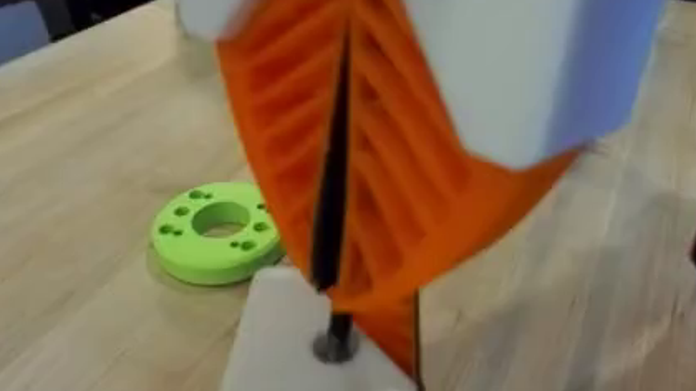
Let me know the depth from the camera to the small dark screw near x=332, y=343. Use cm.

13.0 cm

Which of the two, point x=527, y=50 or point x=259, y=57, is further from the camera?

Point x=259, y=57

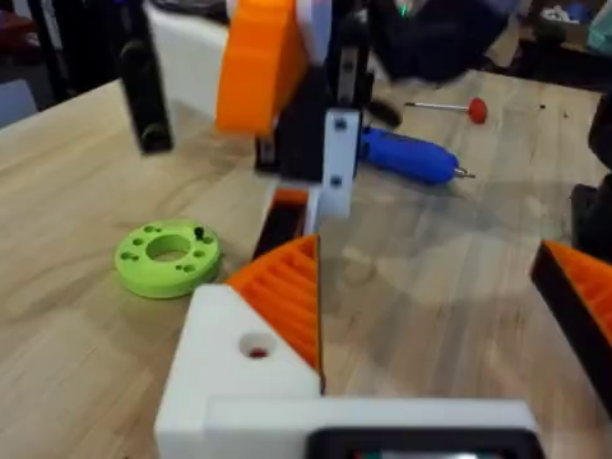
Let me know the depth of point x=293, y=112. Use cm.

24.7 cm

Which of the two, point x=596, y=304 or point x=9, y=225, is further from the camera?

Point x=9, y=225

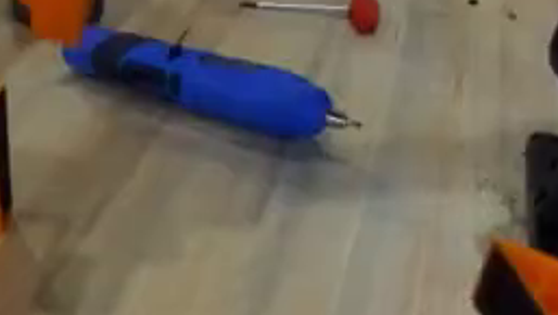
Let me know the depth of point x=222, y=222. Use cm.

47.8 cm

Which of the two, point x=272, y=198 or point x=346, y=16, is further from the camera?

Point x=346, y=16

